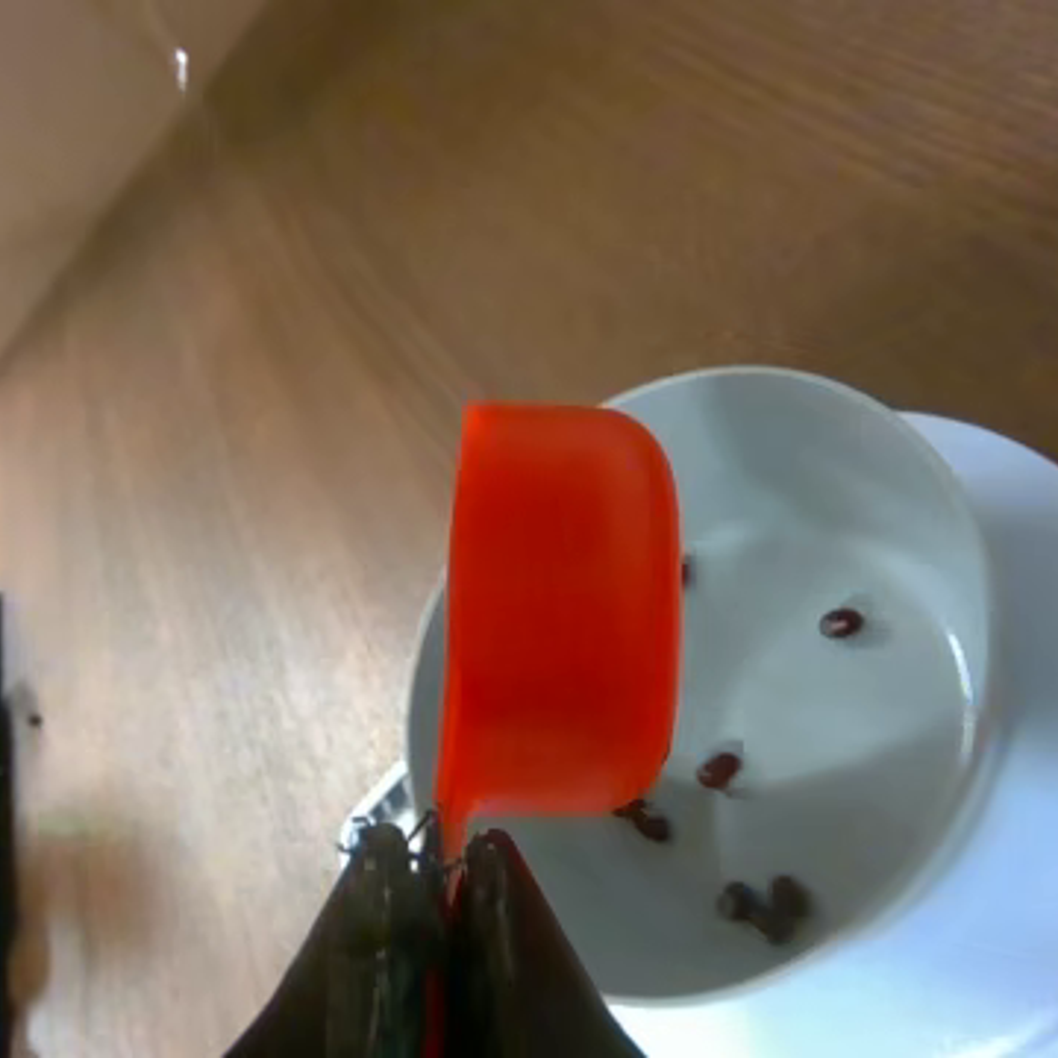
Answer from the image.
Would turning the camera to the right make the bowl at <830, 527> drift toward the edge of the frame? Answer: No
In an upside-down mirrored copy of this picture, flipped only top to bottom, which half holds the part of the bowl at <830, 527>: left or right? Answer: Right
